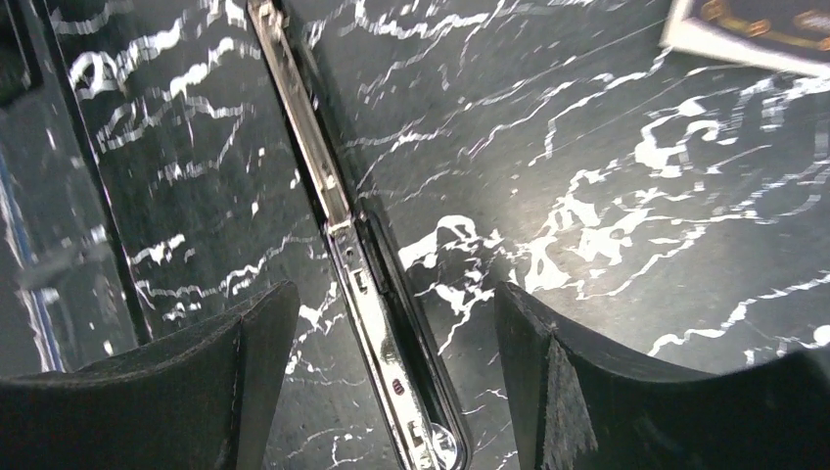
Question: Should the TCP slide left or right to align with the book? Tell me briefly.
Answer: Right, as far as I can tell.

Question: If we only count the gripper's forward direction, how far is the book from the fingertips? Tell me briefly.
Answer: Estimated 11.8 centimeters.

